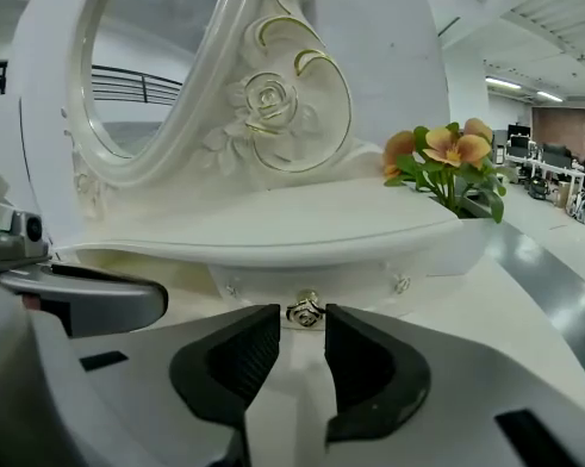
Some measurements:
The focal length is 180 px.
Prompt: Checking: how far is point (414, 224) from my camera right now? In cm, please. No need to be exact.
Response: 8

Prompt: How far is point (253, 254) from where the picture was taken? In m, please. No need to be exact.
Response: 0.09

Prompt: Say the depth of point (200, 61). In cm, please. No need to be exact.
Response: 14

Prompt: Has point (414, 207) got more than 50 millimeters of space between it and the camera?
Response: Yes.

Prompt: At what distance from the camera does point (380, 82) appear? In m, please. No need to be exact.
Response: 0.15

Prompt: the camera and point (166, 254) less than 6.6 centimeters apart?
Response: No.

